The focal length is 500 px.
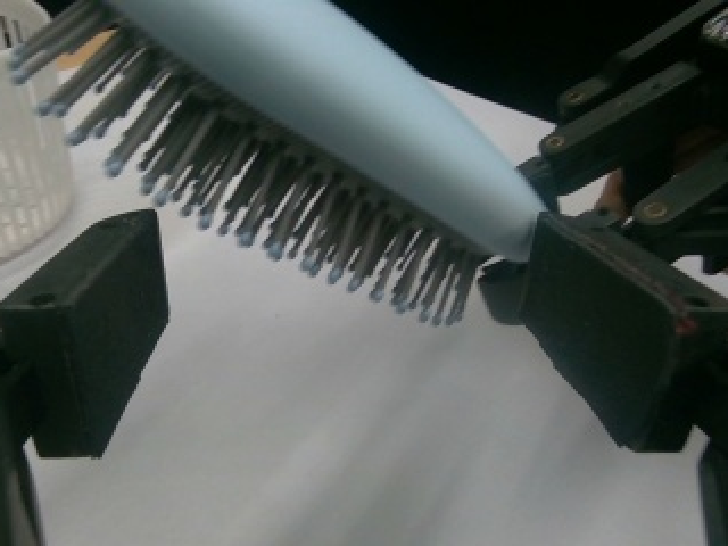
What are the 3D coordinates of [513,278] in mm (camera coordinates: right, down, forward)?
(40, 2, 138)

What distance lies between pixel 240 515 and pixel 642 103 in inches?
7.31

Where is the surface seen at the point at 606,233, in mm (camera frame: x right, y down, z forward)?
(43, -7, 93)

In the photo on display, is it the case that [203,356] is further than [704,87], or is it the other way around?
[203,356]

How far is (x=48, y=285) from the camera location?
71 mm

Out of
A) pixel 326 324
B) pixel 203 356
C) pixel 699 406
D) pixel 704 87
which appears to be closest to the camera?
pixel 699 406

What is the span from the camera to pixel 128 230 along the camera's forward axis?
0.088 metres

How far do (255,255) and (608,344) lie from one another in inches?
7.94

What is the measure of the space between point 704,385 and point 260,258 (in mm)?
212

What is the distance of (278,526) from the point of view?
0.165m

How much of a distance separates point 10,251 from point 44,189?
0.033 metres

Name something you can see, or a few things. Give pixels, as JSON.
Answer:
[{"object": "bristles", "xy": [294, 214]}]

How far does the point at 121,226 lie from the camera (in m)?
0.091

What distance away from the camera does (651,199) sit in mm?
136

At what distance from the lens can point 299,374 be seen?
0.211 meters

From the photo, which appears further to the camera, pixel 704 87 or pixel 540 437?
pixel 540 437

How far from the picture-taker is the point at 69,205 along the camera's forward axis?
251 mm

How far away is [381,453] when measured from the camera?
0.633 ft
